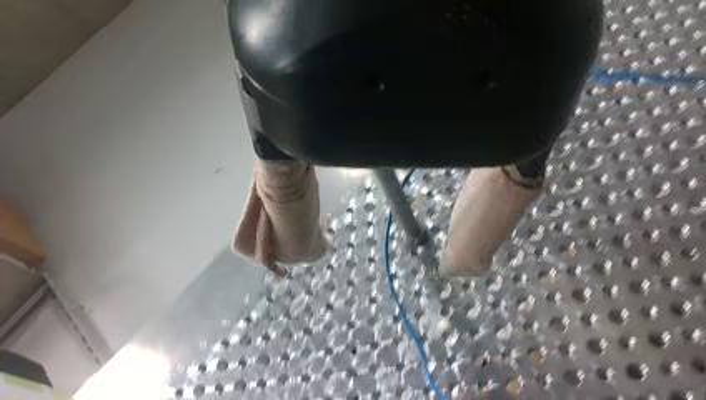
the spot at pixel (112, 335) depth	127.5 centimeters.
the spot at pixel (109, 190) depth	157.9 centimeters.
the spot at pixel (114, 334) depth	127.4 centimeters.
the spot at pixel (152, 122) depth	169.5 centimeters.
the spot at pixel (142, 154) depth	162.3 centimeters.
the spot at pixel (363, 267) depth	32.0 centimeters.
